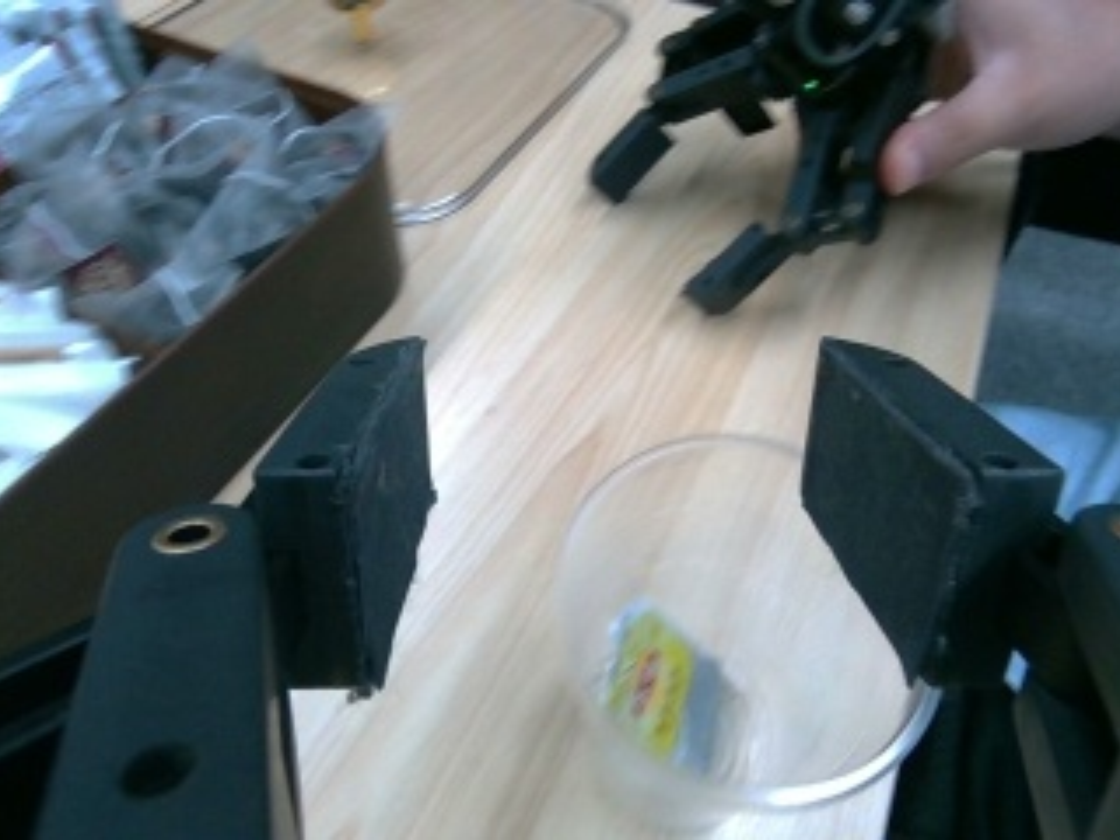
> depth from camera for the yellow-labelled packet
I need it in inches. Number only. It may not be in the frame, in which case answer "missing".
8.5
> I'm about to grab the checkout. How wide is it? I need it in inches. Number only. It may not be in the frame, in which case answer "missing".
missing
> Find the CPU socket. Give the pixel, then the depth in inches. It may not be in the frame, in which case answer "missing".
missing
